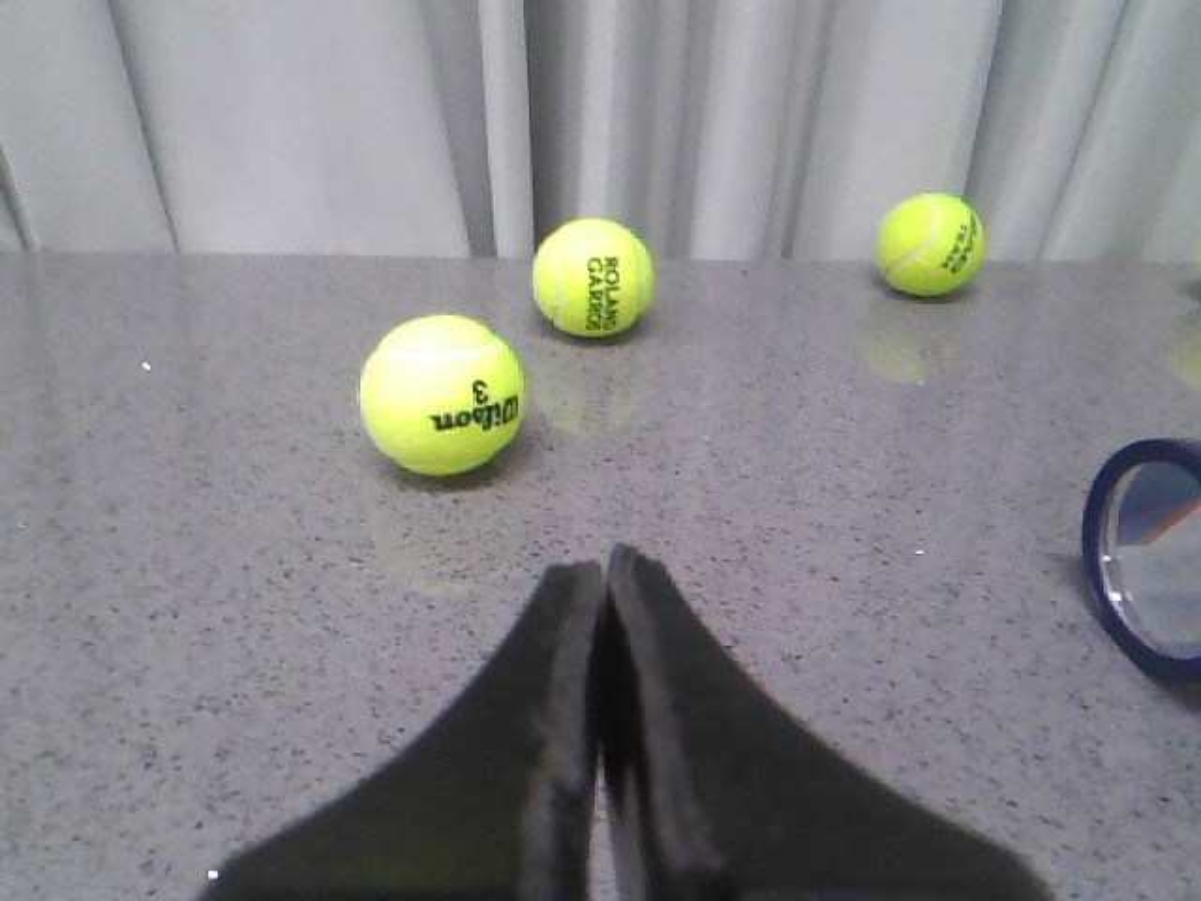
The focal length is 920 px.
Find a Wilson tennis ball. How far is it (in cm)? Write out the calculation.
Location: (443, 383)
Edge pixels: (359, 396), (524, 396)
Apparent span = 524 - 359 = 165 px
Real span ~ 6.6 cm
Distance from the camera = focal length * real span / apparent span = 920 * 6.6 / 165 = 36.8 cm
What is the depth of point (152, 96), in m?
0.581
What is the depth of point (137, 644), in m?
0.302
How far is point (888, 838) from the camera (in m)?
0.061
